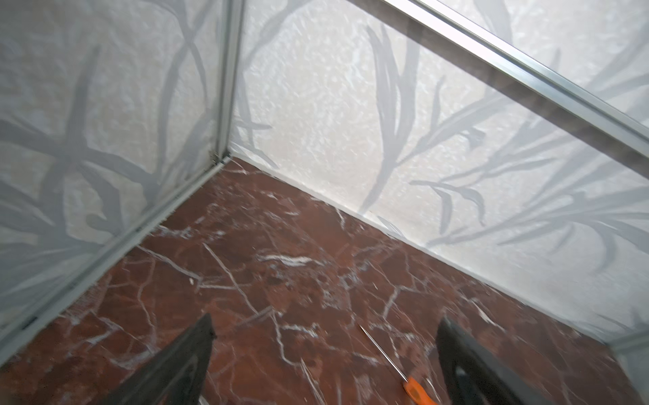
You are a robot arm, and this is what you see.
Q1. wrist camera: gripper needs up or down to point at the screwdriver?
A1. down

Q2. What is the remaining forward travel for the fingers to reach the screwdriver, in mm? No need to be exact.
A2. 122 millimetres

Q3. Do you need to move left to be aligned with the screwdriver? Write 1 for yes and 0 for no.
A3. 0

